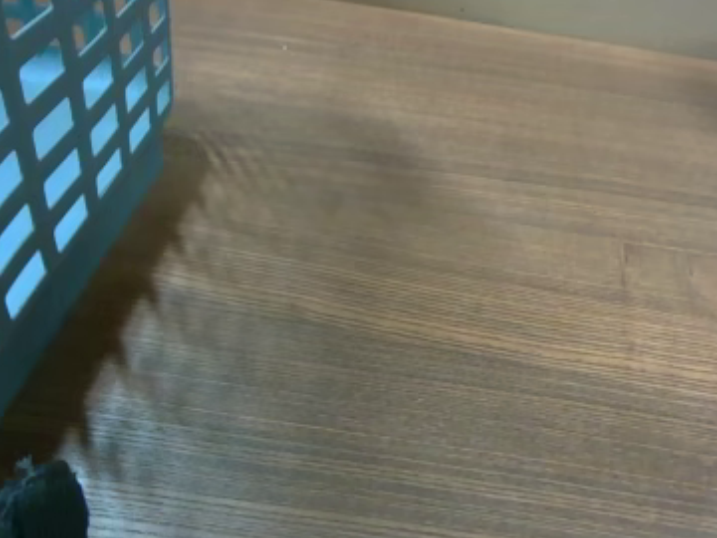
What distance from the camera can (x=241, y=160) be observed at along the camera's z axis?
405mm

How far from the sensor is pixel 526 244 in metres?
0.356

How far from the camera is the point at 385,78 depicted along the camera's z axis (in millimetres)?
488

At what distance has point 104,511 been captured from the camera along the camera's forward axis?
0.800 ft

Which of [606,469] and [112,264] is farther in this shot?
[112,264]

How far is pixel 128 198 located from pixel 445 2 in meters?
0.362

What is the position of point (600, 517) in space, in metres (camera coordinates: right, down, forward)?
(0.094, 0.096, 0.242)

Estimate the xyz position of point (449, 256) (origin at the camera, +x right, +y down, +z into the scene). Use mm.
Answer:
(50, -7, 347)

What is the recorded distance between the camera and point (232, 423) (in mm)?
271

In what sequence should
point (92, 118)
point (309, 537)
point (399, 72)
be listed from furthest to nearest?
point (399, 72), point (92, 118), point (309, 537)

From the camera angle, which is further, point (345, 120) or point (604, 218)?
point (345, 120)

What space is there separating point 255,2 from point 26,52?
1.306 ft

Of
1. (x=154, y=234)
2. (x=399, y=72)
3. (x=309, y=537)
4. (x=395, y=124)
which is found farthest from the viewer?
(x=399, y=72)

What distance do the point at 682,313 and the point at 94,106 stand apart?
0.961 feet

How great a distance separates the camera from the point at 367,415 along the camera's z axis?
27.4cm

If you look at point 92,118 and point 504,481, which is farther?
point 92,118

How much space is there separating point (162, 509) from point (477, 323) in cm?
15.9

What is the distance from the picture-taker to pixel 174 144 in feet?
1.363

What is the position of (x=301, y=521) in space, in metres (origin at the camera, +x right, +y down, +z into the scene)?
(-0.020, 0.093, 0.241)

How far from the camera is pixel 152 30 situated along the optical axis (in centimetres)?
32.2

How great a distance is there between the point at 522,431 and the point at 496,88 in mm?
301

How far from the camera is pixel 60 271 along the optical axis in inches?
11.16

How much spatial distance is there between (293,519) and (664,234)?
26.5 centimetres
